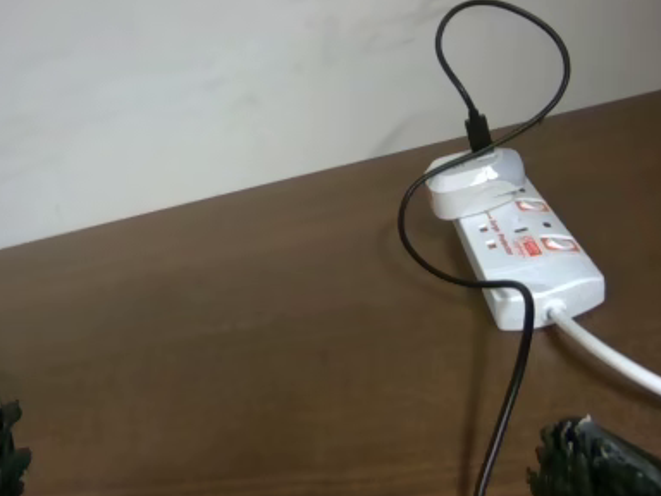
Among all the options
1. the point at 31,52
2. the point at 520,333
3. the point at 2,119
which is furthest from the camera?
the point at 2,119

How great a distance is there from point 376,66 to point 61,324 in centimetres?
39.3

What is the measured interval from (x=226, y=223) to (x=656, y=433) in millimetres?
412

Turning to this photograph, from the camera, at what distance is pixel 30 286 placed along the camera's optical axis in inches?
22.20

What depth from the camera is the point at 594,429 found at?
0.289 ft

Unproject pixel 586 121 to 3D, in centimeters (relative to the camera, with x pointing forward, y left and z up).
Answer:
(57.2, -25.3, 12.6)

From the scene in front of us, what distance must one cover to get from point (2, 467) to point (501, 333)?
0.31 m

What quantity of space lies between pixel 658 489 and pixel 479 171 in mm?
356

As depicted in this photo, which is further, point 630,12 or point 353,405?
point 630,12

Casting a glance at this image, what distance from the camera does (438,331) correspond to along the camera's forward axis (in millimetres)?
364

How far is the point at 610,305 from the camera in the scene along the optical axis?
350 millimetres

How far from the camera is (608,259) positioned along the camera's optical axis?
0.39 meters

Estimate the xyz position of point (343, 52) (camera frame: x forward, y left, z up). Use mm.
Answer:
(561, -12, 197)

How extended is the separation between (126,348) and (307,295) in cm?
14.8

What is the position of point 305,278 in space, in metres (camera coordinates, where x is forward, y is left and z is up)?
(0.454, 0.021, -0.024)

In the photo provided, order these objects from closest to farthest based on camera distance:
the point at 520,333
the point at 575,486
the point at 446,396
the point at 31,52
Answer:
the point at 575,486, the point at 446,396, the point at 520,333, the point at 31,52

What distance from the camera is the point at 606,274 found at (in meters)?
0.37

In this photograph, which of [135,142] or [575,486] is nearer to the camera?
[575,486]

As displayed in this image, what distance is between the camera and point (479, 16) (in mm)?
548

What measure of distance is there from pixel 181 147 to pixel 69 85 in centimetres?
13.3

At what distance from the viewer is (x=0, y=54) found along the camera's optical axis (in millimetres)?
548

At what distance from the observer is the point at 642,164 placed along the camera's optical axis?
0.48 metres

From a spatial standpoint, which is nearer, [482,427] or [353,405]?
[482,427]
